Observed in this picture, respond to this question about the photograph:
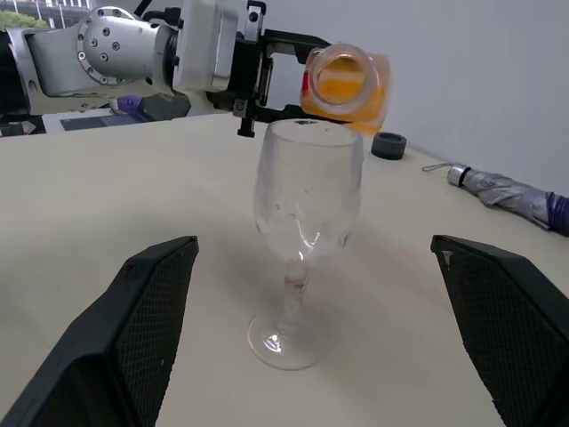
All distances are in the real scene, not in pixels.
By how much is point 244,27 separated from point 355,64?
0.250 ft

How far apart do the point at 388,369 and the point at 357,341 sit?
0.104ft

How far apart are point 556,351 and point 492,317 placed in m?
0.017

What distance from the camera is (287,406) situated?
23.4cm

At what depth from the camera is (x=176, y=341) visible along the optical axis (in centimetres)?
8.4

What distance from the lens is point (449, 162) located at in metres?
0.651

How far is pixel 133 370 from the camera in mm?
63

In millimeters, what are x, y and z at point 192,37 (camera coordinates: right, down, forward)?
(-48, -98, 191)

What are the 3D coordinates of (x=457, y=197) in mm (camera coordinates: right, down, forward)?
(274, -28, 533)

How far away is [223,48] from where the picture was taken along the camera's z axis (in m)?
0.199

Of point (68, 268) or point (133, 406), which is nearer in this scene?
point (133, 406)

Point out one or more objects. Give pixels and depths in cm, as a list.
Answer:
- drink (343,86): 22.9 cm

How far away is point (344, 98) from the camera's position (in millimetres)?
230

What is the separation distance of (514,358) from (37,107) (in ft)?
1.056

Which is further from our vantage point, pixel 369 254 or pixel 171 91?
pixel 369 254

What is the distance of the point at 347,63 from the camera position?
224 millimetres

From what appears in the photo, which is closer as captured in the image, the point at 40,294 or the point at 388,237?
the point at 40,294

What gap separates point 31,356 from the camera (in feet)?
0.820
